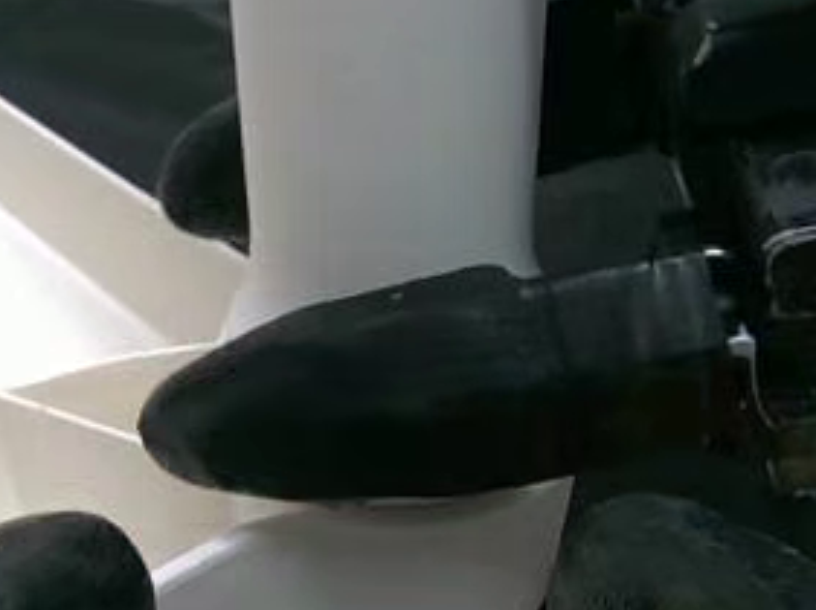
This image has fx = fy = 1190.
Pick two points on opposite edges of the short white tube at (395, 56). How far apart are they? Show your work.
Physical size ≈ 3.4 cm
Edges: (239, 56), (541, 56)
Size in pixels = 541 - 239 = 302 px
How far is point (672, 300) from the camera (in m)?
0.123
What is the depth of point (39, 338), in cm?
23.4
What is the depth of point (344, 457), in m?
0.131
